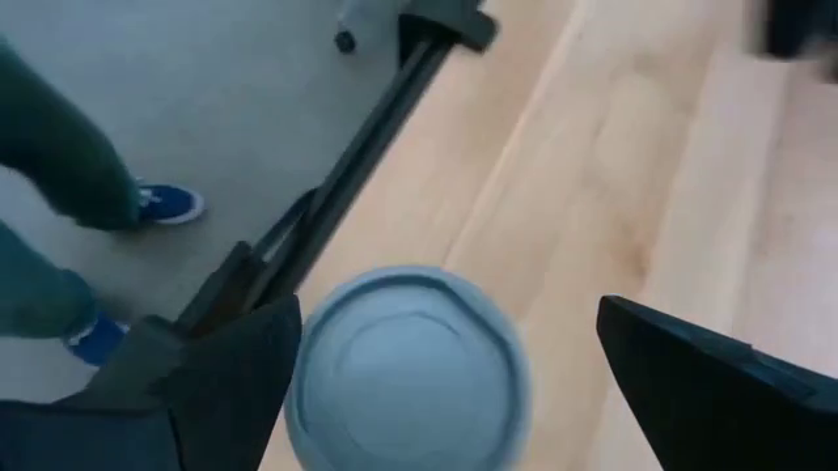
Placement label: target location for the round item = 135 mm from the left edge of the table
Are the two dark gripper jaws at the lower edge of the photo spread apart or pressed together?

Spread apart

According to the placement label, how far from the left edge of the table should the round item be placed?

The round item should be placed 135 mm from the left edge of the table.

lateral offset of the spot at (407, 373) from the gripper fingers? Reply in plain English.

Just about 0.5 inches to the left.

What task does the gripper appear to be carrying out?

Reaching for a round object

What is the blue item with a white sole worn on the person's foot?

Shoe

